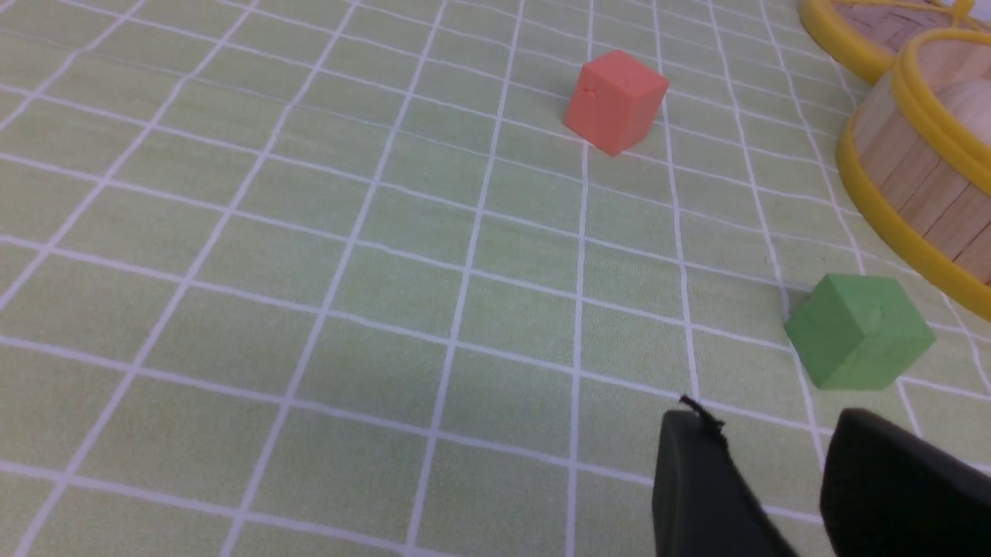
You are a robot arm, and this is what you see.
(1) 20 mm: is the green cube wider than that? Return a boolean.
Solution: true
(2) Depth estimate for the green cube, please.
Solution: 268 mm from the camera.
